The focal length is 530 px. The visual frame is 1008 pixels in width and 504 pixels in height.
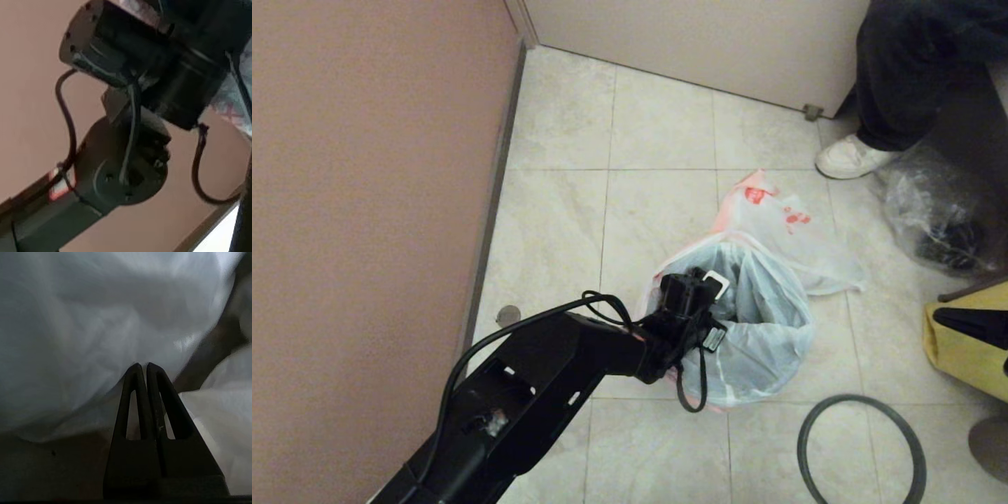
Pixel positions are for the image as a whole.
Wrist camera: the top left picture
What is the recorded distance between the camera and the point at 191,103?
1.198 ft

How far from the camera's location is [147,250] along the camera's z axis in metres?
0.955

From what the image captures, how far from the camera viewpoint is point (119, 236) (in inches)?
37.16

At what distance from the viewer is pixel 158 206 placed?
0.970 meters
